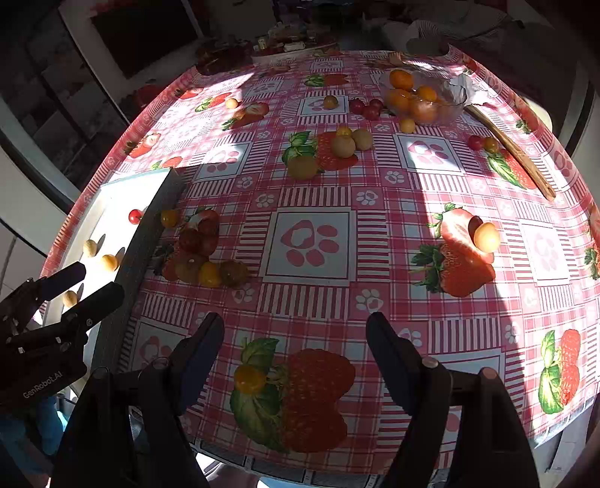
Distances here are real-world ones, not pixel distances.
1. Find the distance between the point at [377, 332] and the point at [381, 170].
About 17.3 cm
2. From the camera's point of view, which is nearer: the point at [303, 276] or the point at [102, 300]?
The point at [102, 300]
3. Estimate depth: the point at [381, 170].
About 20.5 cm
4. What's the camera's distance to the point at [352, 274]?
About 16.5 cm
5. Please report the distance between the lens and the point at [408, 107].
About 21.6 cm
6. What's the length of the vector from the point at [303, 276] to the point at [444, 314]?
About 10.9 cm
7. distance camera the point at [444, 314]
About 13.5 cm
